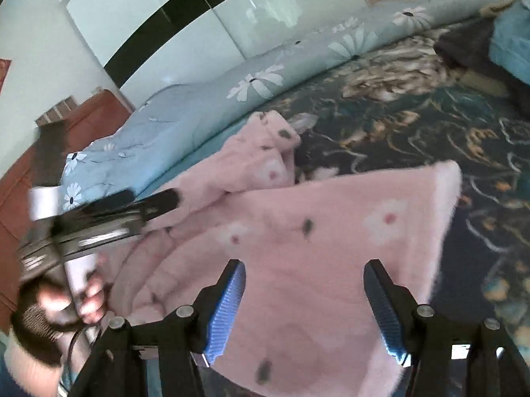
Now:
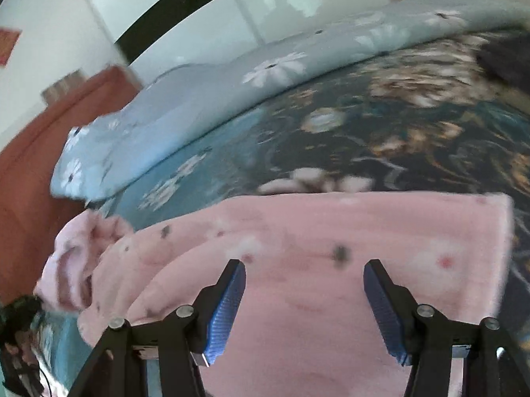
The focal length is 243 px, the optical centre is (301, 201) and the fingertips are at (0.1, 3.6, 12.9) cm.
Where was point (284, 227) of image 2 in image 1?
[263, 212]
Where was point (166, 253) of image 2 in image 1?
[169, 245]
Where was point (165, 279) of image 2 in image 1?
[166, 267]
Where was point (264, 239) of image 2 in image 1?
[248, 223]
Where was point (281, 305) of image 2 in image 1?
[260, 274]
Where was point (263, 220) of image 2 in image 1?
[247, 209]
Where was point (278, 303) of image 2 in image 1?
[259, 273]
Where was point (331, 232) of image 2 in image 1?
[301, 210]
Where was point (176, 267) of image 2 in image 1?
[178, 255]
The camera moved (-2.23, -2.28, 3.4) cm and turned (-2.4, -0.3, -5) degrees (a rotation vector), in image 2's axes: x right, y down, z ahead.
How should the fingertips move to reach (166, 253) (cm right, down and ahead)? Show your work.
Same point in image 1: (169, 245)
Lens distortion: too large to triangulate
Depth ≈ 21.7 cm
Right of the camera ≈ -13.8 cm
Down from the camera ≈ 5.3 cm
From the fingertips = (right, down, depth) − fingertips = (-13.8, 5.3, 21.7) − (0.1, 3.6, 12.9) = (-13.9, 1.7, 8.8) cm
Between the fingers? no
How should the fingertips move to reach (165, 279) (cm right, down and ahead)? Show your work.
Same point in image 1: (166, 267)
Lens distortion: too large to triangulate
Depth ≈ 18.6 cm
Right of the camera ≈ -12.2 cm
Down from the camera ≈ 7.0 cm
From the fingertips = (right, down, depth) − fingertips = (-12.2, 7.0, 18.6) − (0.1, 3.6, 12.9) = (-12.3, 3.4, 5.7) cm
Between the fingers? no
